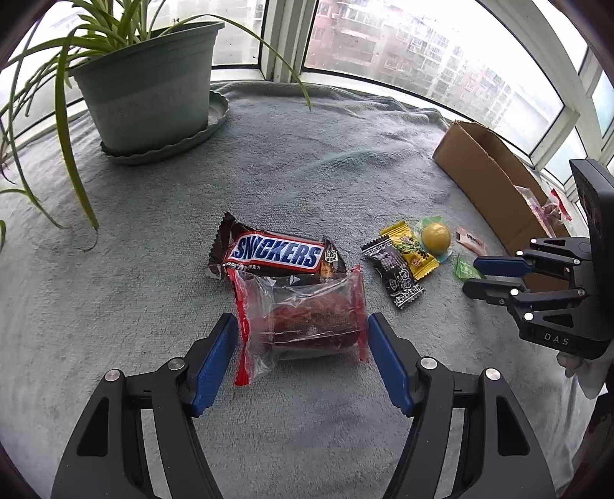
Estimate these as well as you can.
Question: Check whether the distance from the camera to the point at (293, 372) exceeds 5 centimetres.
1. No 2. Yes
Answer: 2

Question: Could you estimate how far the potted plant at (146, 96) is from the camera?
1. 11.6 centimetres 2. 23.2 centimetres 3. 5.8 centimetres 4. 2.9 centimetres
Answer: 1

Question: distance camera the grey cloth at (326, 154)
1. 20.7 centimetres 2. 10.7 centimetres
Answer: 1

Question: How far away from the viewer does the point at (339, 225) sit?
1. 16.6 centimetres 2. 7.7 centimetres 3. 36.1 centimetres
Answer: 1

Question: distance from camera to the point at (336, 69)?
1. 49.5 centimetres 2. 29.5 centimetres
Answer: 2

